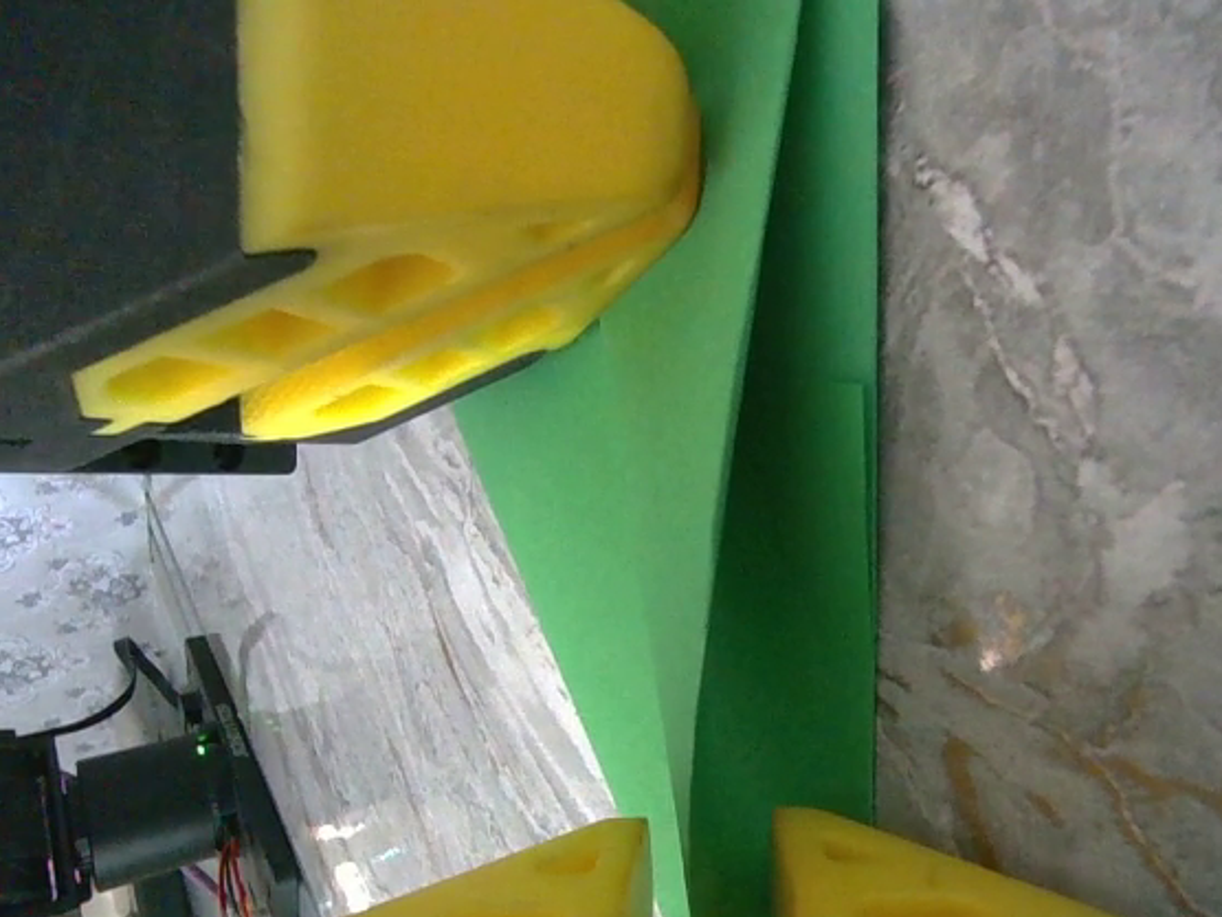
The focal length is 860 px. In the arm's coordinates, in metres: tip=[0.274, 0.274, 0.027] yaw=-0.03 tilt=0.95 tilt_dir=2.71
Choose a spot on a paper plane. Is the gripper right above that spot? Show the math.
Paper plane: at (636, 506)
Where the gripper would land: (761, 834)
Error right in the picture ≈ -0.022 m
Error up in the picture ≈ 0.036 m
Picture right, in the arm's axes = (cos(yaw), sin(yaw)) = (cos(-0.03), sin(-0.03)) = (1.000, -0.030)
Picture up, in the arm's axes = (-sin(yaw), cos(yaw)) = (0.030, 1.000)
Move = error right * picture right + error up * picture up = -0.022 * (1.000, -0.030) + 0.036 * (0.030, 1.000) = (-0.021, 0.037) m
New position = tip + move = (0.274, 0.274) + (-0.021, 0.037) = (0.253, 0.311) m
Length of the move = sqrt((-0.021)^2 + 0.037^2) = 0.043 m
Lined up (within 0.02 m)? 0.043 >= 0.02, so no
